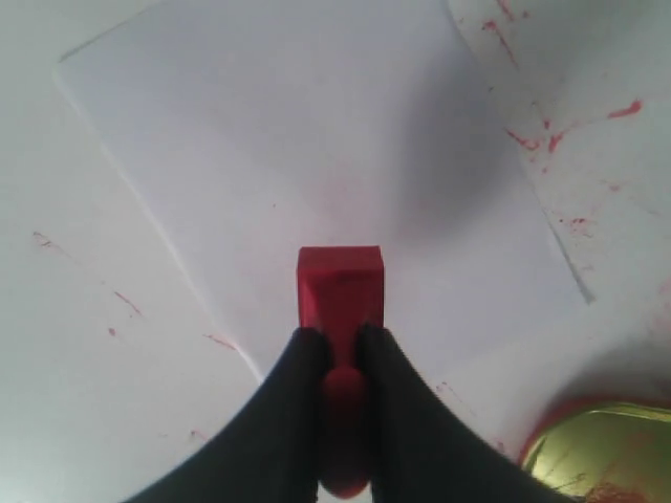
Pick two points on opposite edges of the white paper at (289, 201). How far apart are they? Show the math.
Actual size ≈ 10.7 cm
Endpoints: (182, 265), (486, 85)
Size in the image = sqrt((486 - 182)^2 + (265 - 85)^2) = 353 px
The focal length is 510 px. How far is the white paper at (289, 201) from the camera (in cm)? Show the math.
Distance from the camera = focal length * actual size / size in the image = 510 * 10.7 / 353 = 15.5 cm
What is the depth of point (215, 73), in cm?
14.7
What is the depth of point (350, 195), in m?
0.157
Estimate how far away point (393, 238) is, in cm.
16.1
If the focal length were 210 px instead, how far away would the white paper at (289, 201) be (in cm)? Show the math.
Distance from the camera = focal length * actual size / size in the image = 210 * 10.7 / 353 = 6.4 cm
